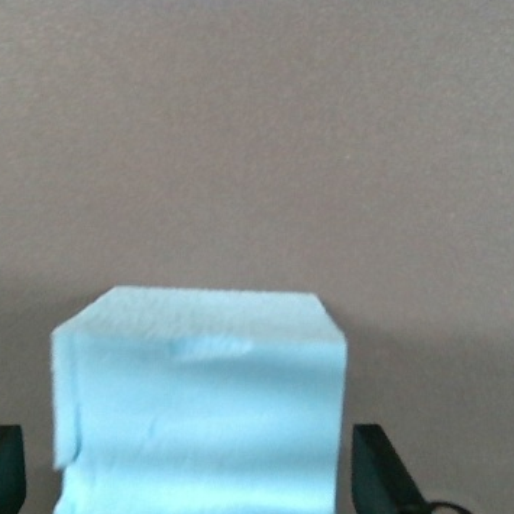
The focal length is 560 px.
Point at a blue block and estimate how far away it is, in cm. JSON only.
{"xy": [199, 397], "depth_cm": 11.4}
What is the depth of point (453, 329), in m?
0.161
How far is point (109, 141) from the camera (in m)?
0.158
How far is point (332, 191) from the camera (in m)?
0.158
